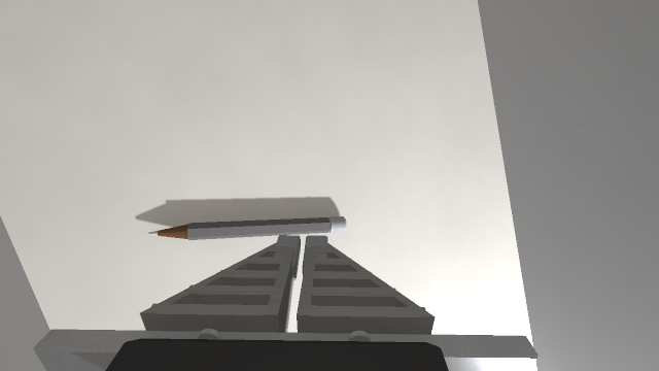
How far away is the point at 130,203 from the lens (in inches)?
6.80

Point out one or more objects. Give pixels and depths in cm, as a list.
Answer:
- pencil (254, 228): 18.4 cm

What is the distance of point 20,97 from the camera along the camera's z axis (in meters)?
0.155

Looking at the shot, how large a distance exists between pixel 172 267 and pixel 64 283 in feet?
0.177

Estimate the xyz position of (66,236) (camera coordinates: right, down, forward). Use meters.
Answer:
(-0.142, 0.028, 0.165)

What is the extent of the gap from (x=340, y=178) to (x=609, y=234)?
0.891ft

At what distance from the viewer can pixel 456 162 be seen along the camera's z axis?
0.761 feet

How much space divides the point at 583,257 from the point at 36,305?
1.333 ft

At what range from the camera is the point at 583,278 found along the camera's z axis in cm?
28.2

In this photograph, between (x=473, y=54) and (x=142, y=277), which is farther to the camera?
(x=473, y=54)

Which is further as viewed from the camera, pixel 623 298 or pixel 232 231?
pixel 623 298

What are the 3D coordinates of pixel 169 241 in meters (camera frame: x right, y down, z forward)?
(-0.094, 0.033, 0.180)

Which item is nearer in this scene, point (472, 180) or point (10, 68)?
point (10, 68)

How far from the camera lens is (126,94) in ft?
0.551

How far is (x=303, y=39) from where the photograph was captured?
0.192 m

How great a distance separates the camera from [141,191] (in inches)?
6.84

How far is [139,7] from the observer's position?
0.166 metres

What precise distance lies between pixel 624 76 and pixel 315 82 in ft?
0.943
